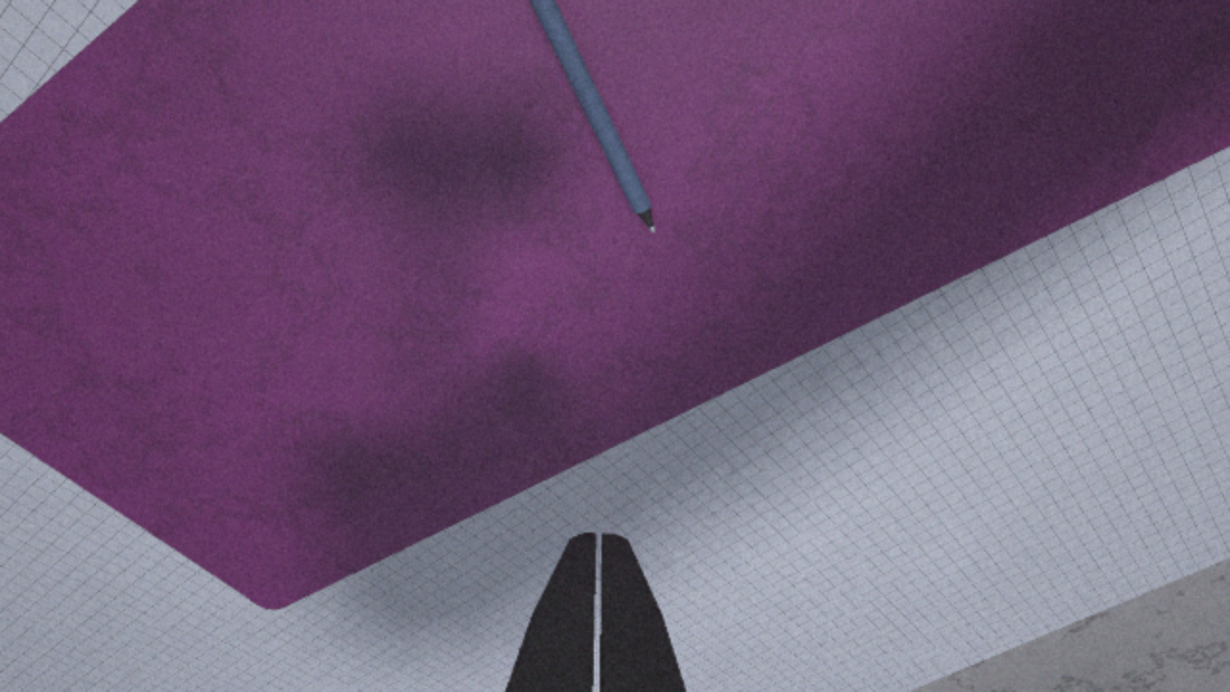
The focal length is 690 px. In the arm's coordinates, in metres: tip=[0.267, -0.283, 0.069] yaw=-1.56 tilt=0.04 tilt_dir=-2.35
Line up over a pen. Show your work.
Pen: at (592, 106)
Spot straight below the gripper: (594, 211)
Error right in the picture ≈ -0.001 m
Error up in the picture ≈ 0.040 m
Picture right, in the arm's axes = (cos(yaw), sin(yaw)) = (cos(-1.56), sin(-1.56)) = (0.011, -1.000)
Picture up, in the arm's axes = (-sin(yaw), cos(yaw)) = (1.000, 0.011)
Move = error right · picture right + error up · picture up = -0.001 · (0.011, -1.000) + 0.040 · (1.000, 0.011) = (0.040, 0.001) m
Target = tip + move = (0.267, -0.283) + (0.040, 0.001) = (0.307, -0.282) m
Distance to move = √(0.040² + 0.001²) = 0.040 m
Already lined up (within 0.02 m)? 0.040 ≥ 0.02, so no
